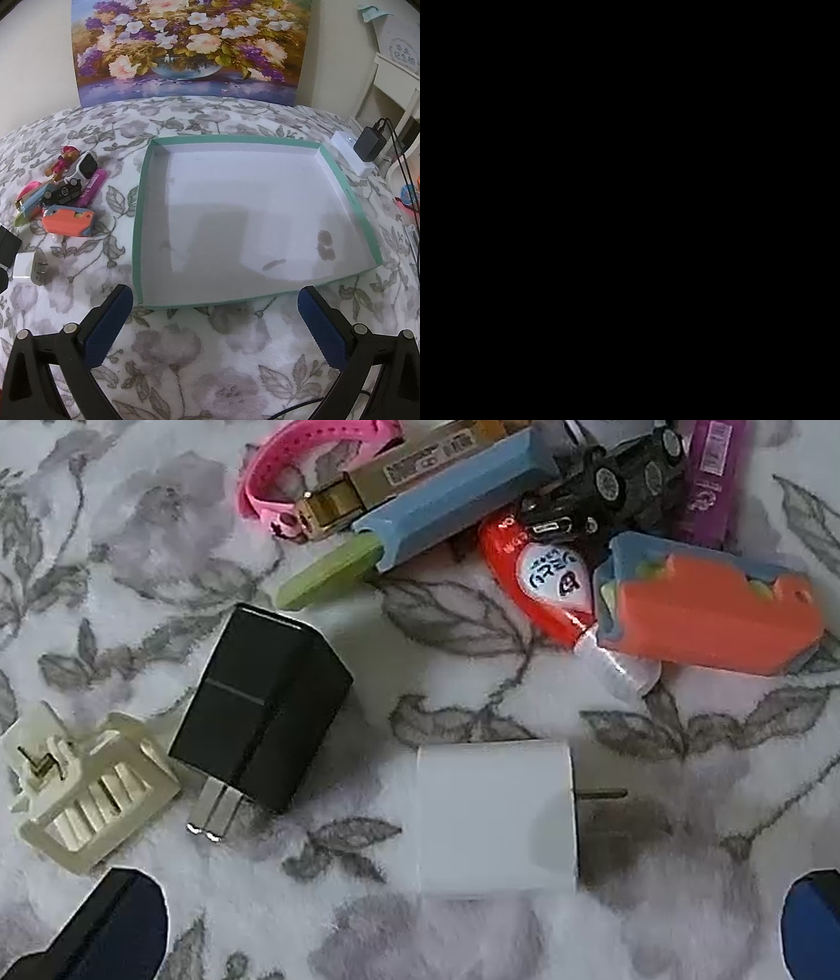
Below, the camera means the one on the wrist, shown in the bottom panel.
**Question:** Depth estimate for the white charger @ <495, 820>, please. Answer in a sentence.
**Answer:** Relative to the camera, the white charger @ <495, 820> sits at a depth of 19 cm.

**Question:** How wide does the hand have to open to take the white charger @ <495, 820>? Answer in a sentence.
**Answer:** The white charger @ <495, 820> is roughly 4 cm across.

